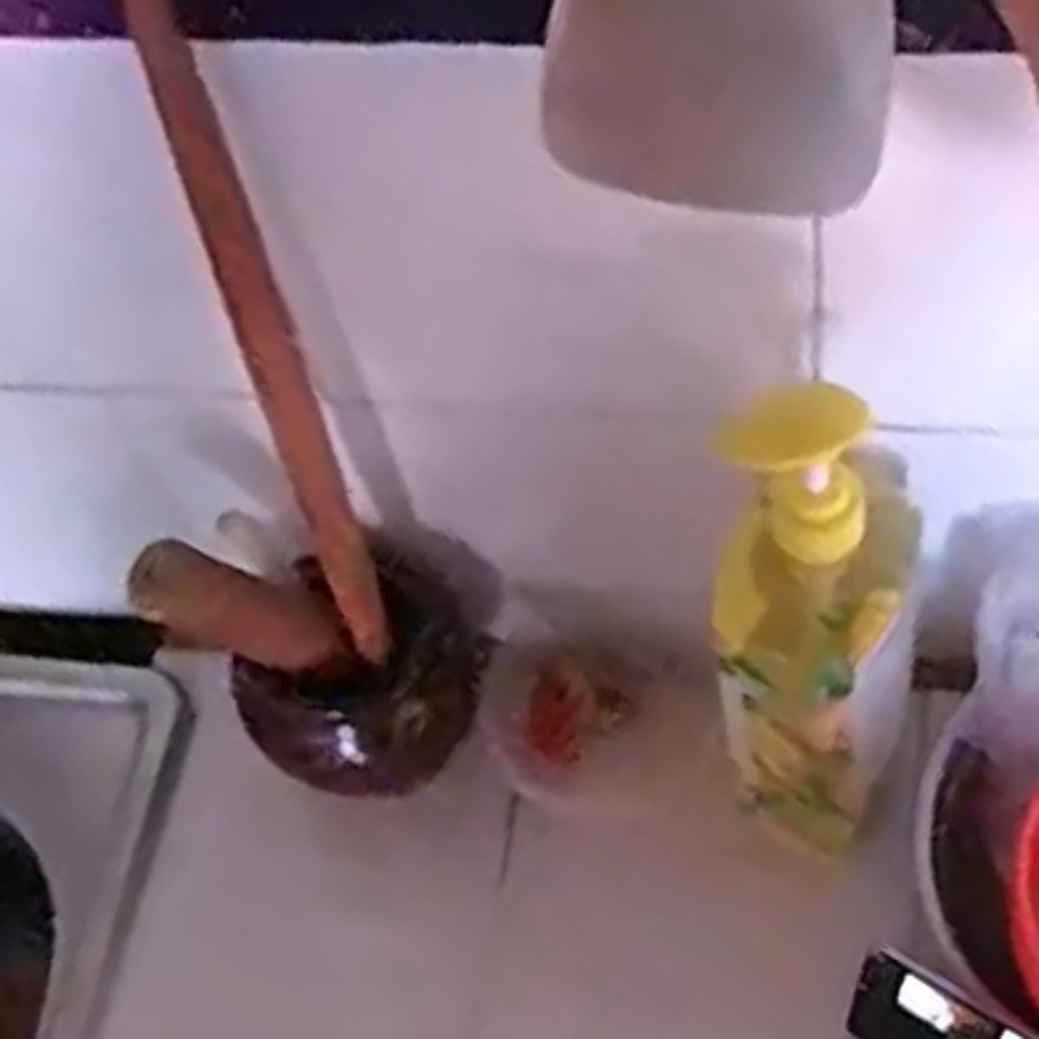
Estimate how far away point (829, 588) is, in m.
0.641
